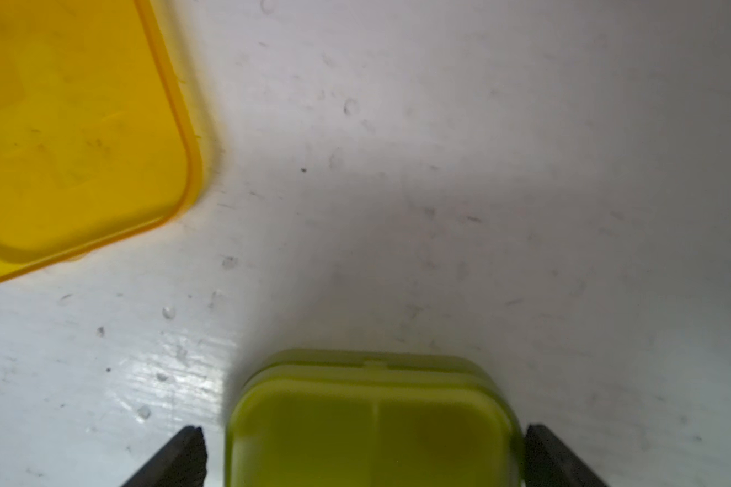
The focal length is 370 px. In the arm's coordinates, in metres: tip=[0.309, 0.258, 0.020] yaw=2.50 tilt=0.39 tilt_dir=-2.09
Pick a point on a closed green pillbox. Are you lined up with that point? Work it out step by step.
Closed green pillbox: at (373, 469)
Spot straight below the gripper: (366, 445)
Offset right in the picture ≈ 0.002 m
Offset up in the picture ≈ 0.000 m
Picture right, in the arm's axes = (cos(yaw), sin(yaw)) = (cos(2.50), sin(2.50)) = (-0.801, 0.598)
Picture up, in the arm's axes = (-sin(yaw), cos(yaw)) = (-0.598, -0.801)
Move = offset right · picture right + offset up · picture up = 0.002 · (-0.801, 0.598) + 0.000 · (-0.598, -0.801) = (-0.002, 0.001) m
Goal = tip + move = (0.309, 0.258) + (-0.002, 0.001) = (0.307, 0.259) m
Distance to move = √((-0.002)² + 0.001²) = 0.002 m
Lined up (within 0.02 m)? 0.002 < 0.02, so yes
